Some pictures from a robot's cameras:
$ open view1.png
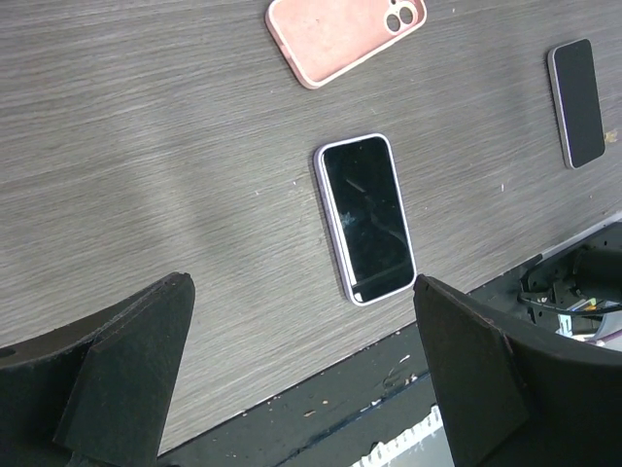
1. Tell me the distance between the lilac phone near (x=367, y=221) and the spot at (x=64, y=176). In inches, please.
The distance of the lilac phone near (x=367, y=221) from the spot at (x=64, y=176) is about 9.5 inches.
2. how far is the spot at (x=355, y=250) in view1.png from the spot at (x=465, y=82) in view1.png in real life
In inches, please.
Between the spot at (x=465, y=82) in view1.png and the spot at (x=355, y=250) in view1.png, the distance is 8.6 inches.
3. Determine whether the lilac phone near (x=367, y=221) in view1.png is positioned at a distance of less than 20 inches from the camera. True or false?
True.
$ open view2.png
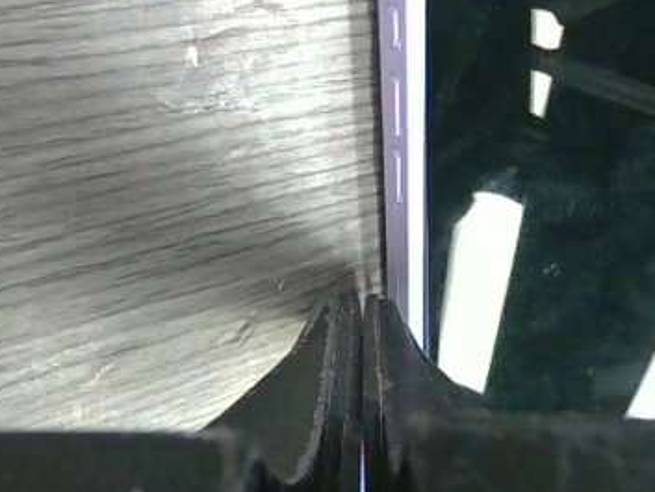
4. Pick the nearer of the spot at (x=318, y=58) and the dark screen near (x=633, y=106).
The nearer to the camera, of the spot at (x=318, y=58) and the dark screen near (x=633, y=106), is the spot at (x=318, y=58).
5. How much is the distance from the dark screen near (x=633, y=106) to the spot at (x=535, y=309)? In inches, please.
The real-world distance between the dark screen near (x=633, y=106) and the spot at (x=535, y=309) is approximately 2.0 inches.
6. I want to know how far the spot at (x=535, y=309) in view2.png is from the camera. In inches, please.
The estimated depth of the spot at (x=535, y=309) in view2.png from the camera is 6.7 inches.
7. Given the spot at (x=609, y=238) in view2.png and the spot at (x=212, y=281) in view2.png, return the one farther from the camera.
Between the spot at (x=609, y=238) in view2.png and the spot at (x=212, y=281) in view2.png, the greater distance from the camera belongs to the spot at (x=609, y=238) in view2.png.
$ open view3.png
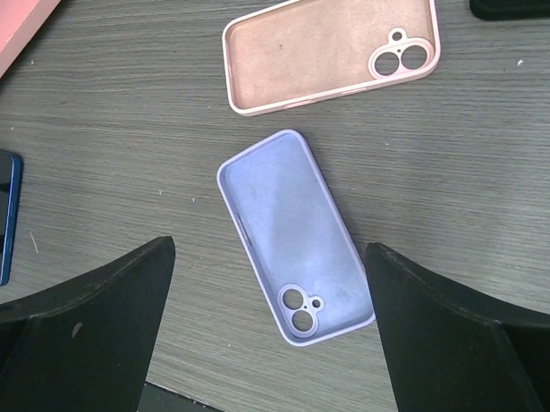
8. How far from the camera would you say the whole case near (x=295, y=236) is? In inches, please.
Judging by eye, the whole case near (x=295, y=236) is 10.4 inches from the camera.
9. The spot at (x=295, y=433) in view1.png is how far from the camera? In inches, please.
The estimated depth of the spot at (x=295, y=433) in view1.png from the camera is 13.7 inches.
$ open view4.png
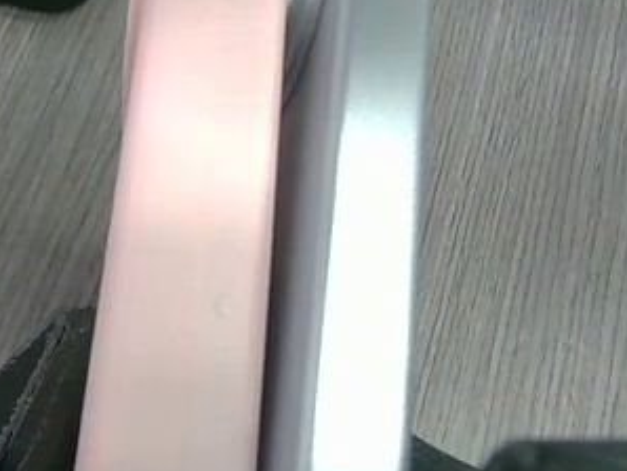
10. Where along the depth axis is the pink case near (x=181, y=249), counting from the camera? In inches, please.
Measured from the camera, the pink case near (x=181, y=249) is 2.8 inches away.
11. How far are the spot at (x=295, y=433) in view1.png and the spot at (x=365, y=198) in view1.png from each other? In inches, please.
A string stretched from the spot at (x=295, y=433) in view1.png to the spot at (x=365, y=198) in view1.png would measure 8.8 inches.
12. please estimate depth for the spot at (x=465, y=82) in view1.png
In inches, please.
From where the picture was taken, the spot at (x=465, y=82) in view1.png is about 15.7 inches away.
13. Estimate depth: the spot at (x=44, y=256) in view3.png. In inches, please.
The range from the camera to the spot at (x=44, y=256) in view3.png is 14.1 inches.
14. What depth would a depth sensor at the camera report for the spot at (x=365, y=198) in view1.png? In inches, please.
The estimated depth of the spot at (x=365, y=198) in view1.png from the camera is 13.7 inches.
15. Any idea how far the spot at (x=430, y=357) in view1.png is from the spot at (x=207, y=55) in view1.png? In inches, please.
Straight-line distance, the spot at (x=430, y=357) in view1.png to the spot at (x=207, y=55) in view1.png: 10.8 inches.
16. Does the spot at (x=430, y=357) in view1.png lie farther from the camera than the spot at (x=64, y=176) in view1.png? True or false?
False.
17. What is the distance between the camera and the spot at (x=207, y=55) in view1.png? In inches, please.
The spot at (x=207, y=55) in view1.png has a depth from the camera of 11.7 inches.
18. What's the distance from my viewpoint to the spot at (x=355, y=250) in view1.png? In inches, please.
Judging by eye, the spot at (x=355, y=250) in view1.png is 13.7 inches from the camera.
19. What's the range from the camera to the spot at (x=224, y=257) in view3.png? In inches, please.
The depth of the spot at (x=224, y=257) in view3.png is 11.3 inches.
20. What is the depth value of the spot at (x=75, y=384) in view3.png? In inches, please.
The spot at (x=75, y=384) in view3.png sits 3.1 inches from the camera.
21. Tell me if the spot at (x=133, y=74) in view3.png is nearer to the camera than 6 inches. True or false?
False.
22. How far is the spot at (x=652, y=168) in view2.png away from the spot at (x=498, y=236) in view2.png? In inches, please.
The spot at (x=498, y=236) in view2.png lies at a distance from the spot at (x=652, y=168) in view2.png of about 1.7 inches.
